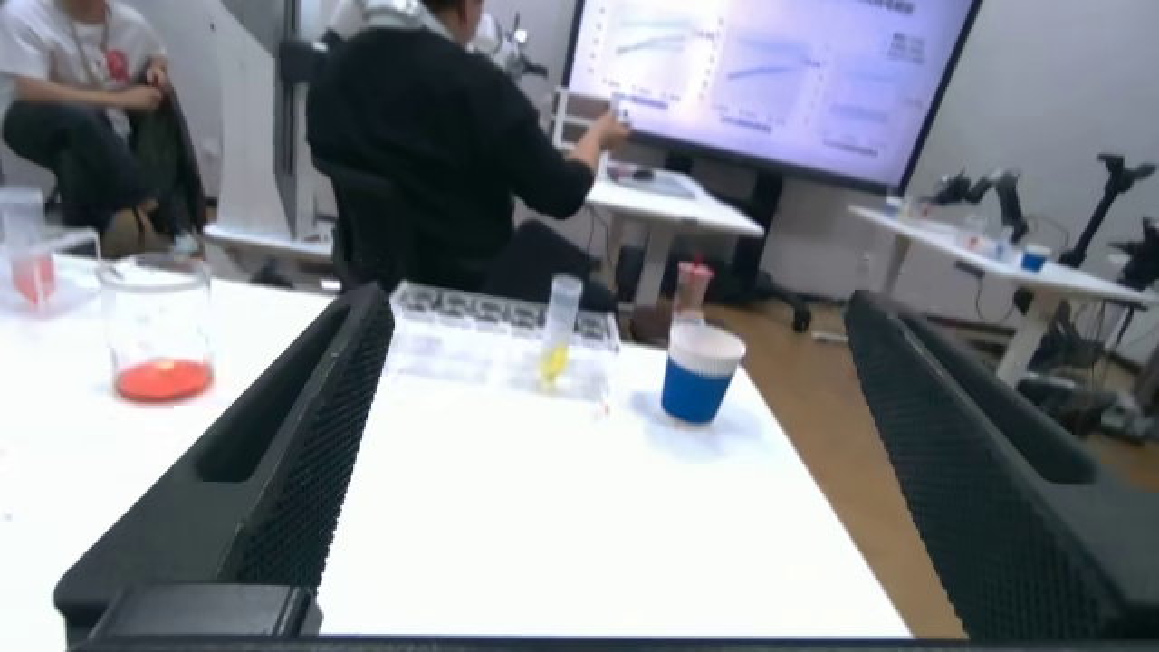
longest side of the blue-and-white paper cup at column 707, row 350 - 0.100m
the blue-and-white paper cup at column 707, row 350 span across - 0.062m
